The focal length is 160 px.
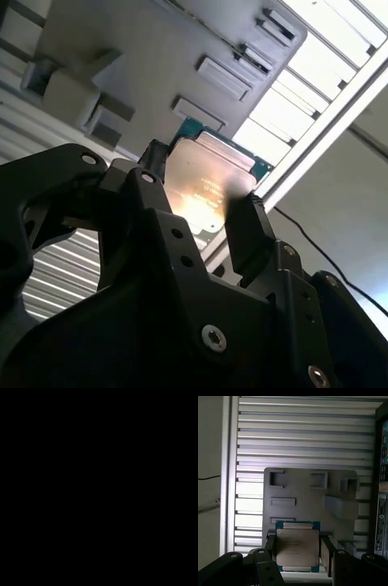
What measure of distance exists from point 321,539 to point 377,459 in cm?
28.6

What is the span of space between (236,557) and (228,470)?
1.027 ft

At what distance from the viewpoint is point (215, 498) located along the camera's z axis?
1180mm

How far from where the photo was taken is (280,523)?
159 millimetres

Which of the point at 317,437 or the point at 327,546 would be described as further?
the point at 317,437

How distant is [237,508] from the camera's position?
0.37 m

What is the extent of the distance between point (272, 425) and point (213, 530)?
1100mm

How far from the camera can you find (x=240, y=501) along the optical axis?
37.2 cm

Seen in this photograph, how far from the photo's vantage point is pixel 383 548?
0.36 m

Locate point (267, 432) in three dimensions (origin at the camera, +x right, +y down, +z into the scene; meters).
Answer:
(-0.061, -0.139, 0.369)

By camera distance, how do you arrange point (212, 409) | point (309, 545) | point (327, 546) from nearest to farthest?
point (327, 546) → point (309, 545) → point (212, 409)

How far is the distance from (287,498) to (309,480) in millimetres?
66

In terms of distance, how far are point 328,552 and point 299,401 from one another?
1.168 feet

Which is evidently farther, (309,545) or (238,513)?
(238,513)

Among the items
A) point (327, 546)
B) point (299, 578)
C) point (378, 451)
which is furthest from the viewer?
point (299, 578)

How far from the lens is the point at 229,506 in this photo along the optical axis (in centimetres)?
37.3

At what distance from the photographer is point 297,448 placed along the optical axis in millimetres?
372

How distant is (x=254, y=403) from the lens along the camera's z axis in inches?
14.42

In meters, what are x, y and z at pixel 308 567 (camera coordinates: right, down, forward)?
(0.015, 0.078, 0.157)

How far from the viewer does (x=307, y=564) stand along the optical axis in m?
0.16

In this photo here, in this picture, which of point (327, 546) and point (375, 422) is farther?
point (375, 422)

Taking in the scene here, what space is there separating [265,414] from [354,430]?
212 mm

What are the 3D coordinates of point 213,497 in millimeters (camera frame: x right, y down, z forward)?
(-617, 54, 1181)
